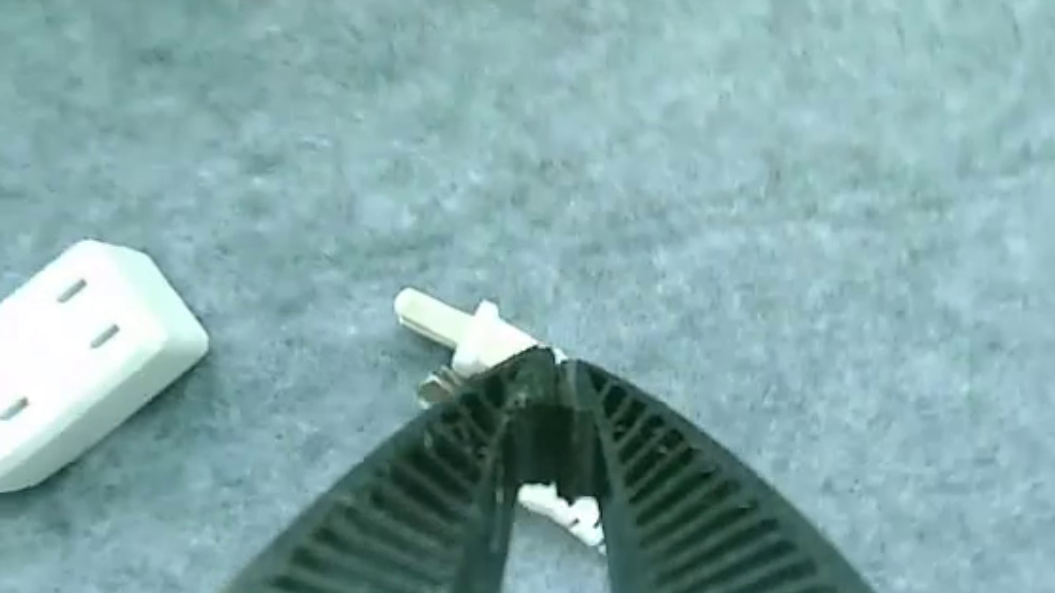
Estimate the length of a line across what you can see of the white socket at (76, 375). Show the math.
Real size ≈ 3.4 cm
Edges: (12, 295), (117, 427)
Size in pixels = √((117 − 12)² + (427 − 295)²) = 169 px
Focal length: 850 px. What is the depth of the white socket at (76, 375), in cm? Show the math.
Depth = focal length × real size ÷ size in pixels = 850 × 3.4 ÷ 169 = 17.1 cm
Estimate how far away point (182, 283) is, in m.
0.188
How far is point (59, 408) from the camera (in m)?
0.167
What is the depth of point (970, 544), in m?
0.188
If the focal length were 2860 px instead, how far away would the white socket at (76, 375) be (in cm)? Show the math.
Depth = focal length × real size ÷ size in pixels = 2860 × 3.4 ÷ 169 = 57.5 cm
